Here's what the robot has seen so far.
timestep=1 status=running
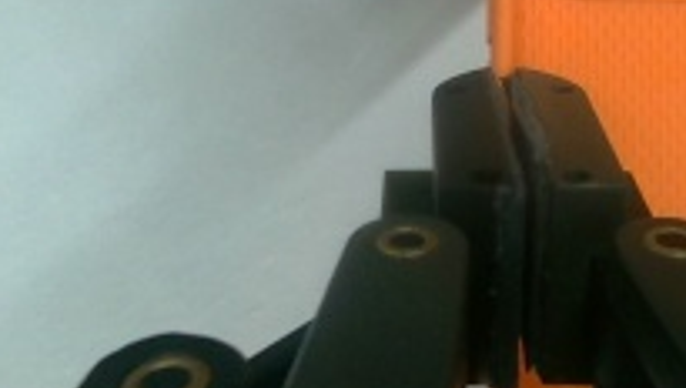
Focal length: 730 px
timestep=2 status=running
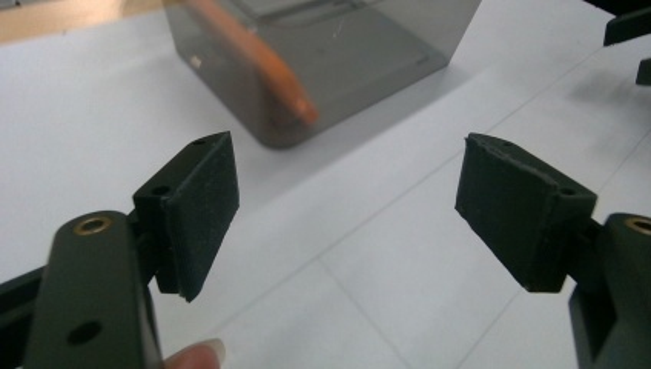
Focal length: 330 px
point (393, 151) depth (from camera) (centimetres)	25.8
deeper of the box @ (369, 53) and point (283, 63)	box @ (369, 53)
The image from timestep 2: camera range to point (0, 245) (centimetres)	17.9
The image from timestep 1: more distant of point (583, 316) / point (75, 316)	point (75, 316)
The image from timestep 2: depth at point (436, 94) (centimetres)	30.7
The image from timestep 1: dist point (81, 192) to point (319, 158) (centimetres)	6.2
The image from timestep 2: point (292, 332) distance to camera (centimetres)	17.2
